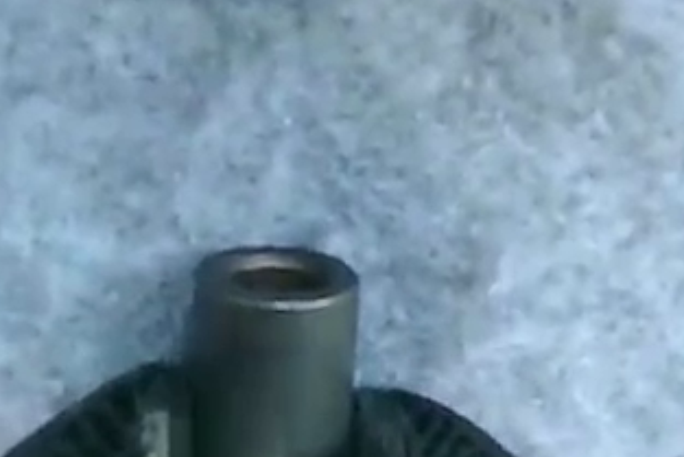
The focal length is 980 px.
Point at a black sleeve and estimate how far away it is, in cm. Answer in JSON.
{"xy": [272, 377], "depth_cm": 10.3}
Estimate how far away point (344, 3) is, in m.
0.104
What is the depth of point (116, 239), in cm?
11.1
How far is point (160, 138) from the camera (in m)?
0.107
